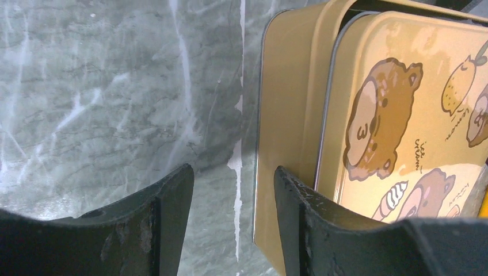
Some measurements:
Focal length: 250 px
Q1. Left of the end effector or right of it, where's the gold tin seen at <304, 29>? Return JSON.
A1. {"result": "right"}

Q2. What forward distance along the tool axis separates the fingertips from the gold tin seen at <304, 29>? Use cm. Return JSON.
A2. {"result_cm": 3.5}

